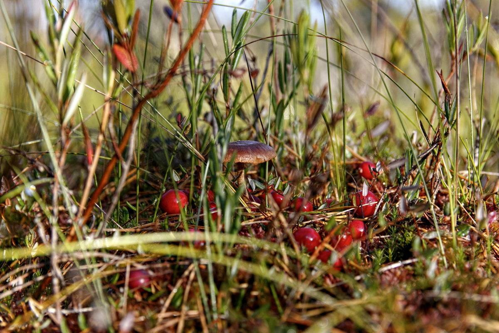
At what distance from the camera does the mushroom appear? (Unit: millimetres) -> 215 mm
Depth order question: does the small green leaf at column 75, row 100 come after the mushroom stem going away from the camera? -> No
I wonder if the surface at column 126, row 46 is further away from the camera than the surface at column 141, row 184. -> No
